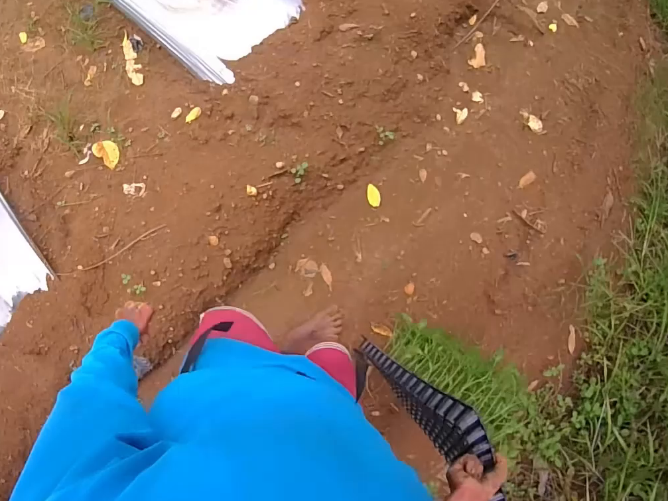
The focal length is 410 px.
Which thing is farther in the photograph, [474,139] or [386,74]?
[474,139]

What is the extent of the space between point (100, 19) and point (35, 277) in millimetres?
1047

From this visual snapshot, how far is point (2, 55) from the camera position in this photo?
120.2 cm

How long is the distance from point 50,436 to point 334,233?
118.1 cm

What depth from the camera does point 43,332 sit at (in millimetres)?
1025

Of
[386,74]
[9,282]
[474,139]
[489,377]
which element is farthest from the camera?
[474,139]

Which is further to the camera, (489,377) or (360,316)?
(360,316)

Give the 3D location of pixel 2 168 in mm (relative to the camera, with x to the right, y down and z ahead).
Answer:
(-1244, -313, 1158)

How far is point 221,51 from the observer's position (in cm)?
120.3

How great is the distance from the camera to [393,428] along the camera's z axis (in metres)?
1.273

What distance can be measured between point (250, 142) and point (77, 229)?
0.657 metres

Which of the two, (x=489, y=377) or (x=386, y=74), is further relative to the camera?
(x=386, y=74)

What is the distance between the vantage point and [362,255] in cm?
141.0

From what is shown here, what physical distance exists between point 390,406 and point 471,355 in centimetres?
62.4

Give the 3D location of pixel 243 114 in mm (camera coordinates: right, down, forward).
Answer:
(-285, -444, 1259)

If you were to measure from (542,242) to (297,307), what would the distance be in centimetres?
91.6

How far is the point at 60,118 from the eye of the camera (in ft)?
3.953

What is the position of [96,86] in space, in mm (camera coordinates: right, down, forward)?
(-888, -642, 1290)

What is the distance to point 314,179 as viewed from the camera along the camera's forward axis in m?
1.319

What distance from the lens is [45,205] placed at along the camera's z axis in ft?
3.854

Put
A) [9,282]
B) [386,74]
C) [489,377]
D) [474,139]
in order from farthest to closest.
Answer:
[474,139], [386,74], [9,282], [489,377]

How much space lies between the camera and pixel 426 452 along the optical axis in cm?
123.3

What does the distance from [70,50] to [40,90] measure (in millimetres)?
207
